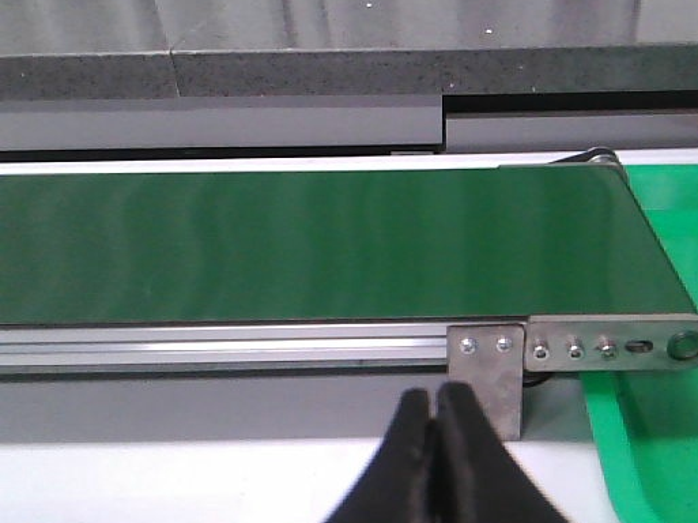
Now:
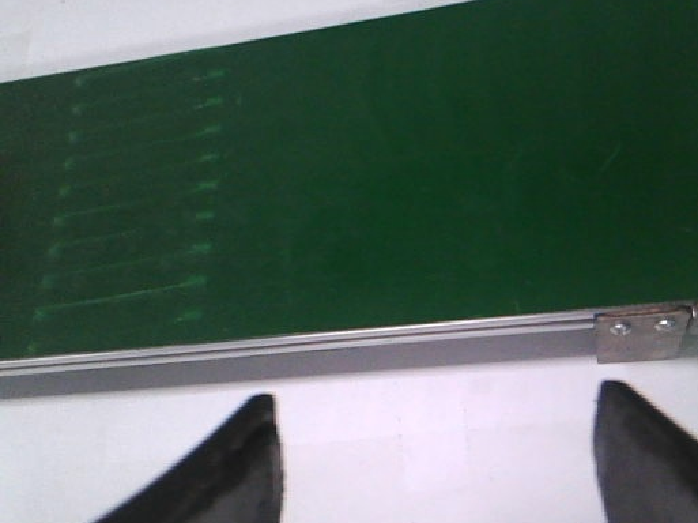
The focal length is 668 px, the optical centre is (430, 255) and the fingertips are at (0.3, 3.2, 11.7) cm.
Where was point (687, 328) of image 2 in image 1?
[523, 352]
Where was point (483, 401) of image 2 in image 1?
[335, 464]
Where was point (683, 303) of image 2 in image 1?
[518, 317]
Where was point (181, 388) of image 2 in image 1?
[25, 445]
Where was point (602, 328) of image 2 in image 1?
[453, 345]
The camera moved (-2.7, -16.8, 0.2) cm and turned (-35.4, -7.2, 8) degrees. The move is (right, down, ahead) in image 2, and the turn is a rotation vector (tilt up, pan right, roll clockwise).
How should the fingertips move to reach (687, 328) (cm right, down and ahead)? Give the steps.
In image 1: (523, 352)
Lens distortion: small
With the camera's turn undone = (523, 352) rotated by (35.4, 7.2, -8) degrees = (612, -114)
Parallax in y = -114 - 328 = -442 px
Pixels from centre = -114 - 255 = -369 px
Depth = (focal length · move down - pixels from centre · move ahead) / parallax = (668 · (-16.8) - (-369) · 0.2) / (-442) = (-11222.4 - (-73.8)) / (-442) = -11148.6 / (-442) = 25.2 cm
Right of the camera = (x - centre x) · depth / focal length = (687 - 430) · 25.2 / 668 = 9.7 cm
Down from the camera = (y - centre y) · depth / focal length = (328 - 255) · 25.2 / 668 = 2.8 cm
From the fingertips = (right, down, depth) - fingertips = (9.7, 2.8, 25.2) - (0.3, 3.2, 11.7) = (9.4, -0.4, 13.5) cm
Is that point where the fingertips would close? no
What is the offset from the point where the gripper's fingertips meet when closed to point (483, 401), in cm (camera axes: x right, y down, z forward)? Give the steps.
In image 1: (335, 464)
Lens distortion: small
With the camera's turn undone = (335, 464) rotated by (35.4, 7.2, -8) degrees = (422, 44)
Parallax in y = 44 - 401 = -357 px
Pixels from centre = 44 - 255 = -211 px
Depth = (focal length · move down - pixels from centre · move ahead) / parallax = (668 · (-16.8) - (-211) · 0.2) / (-357) = (-11222.4 - (-42.2)) / (-357) = -11180.2 / (-357) = 31.3 cm
Right of the camera = (x - centre x) · depth / focal length = (483 - 430) · 31.3 / 668 = 2.5 cm
Down from the camera = (y - centre y) · depth / focal length = (401 - 255) · 31.3 / 668 = 6.8 cm
From the fingertips = (right, down, depth) - fingertips = (2.5, 6.8, 31.3) - (0.3, 3.2, 11.7) = (2.2, 3.6, 19.6) cm
Is that point where the fingertips would close? no
